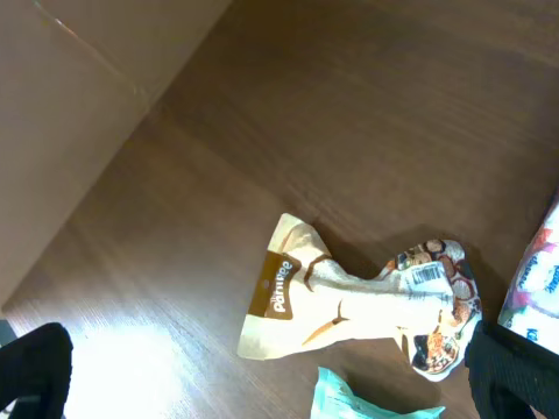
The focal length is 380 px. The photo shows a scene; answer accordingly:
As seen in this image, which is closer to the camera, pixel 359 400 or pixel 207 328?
pixel 359 400

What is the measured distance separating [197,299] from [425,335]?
0.259 metres

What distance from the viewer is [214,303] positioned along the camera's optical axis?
44.4 centimetres

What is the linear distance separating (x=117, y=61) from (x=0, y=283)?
0.364 meters

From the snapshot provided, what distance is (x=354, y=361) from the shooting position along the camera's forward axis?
1.216ft

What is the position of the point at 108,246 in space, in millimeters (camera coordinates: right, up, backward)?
(-239, -51, -530)

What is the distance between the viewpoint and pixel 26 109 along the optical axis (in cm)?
45.3

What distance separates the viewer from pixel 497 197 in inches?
14.44

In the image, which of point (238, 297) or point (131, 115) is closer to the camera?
point (238, 297)

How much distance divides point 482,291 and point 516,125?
0.174 metres

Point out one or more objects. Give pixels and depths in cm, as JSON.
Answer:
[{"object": "crumpled snack bag", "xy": [359, 304], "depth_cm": 34.6}]

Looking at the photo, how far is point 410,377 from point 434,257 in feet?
0.376

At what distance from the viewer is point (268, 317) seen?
1.252 ft

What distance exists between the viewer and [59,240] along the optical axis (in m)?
0.569

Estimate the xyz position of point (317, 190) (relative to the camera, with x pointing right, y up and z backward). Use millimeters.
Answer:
(44, 22, -439)

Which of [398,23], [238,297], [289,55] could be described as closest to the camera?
[238,297]

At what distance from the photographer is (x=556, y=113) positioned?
1.212 feet

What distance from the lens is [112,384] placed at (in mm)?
465
